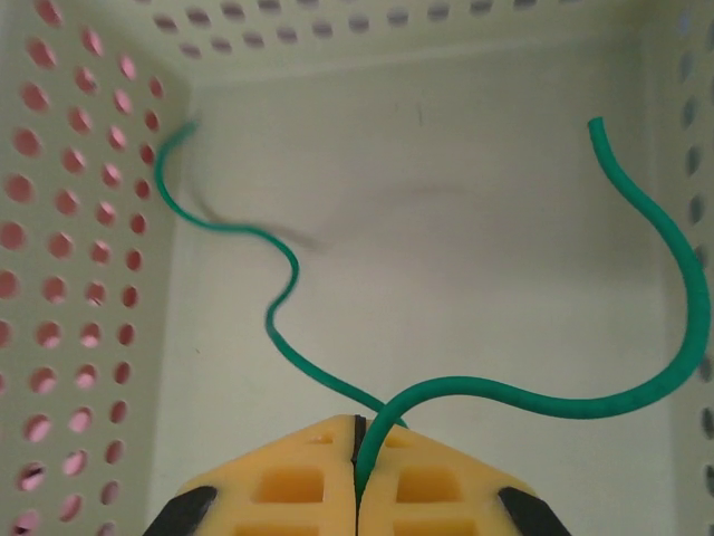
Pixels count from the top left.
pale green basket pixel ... [89, 223]
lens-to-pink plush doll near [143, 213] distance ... not in this picture
